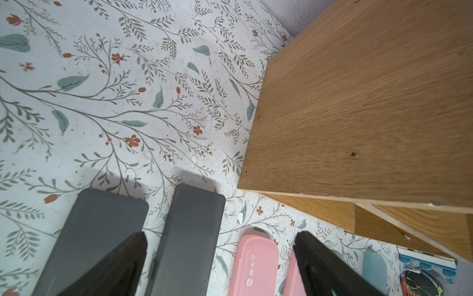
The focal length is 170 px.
[request] I'm teleoperating. How do I nudge the gripper in its own frame to get to the pink case seen at [257, 257]? (Unit: inches)
[reply] Right: 1.9 inches; down: 6.4 inches; forward: 3.5 inches.
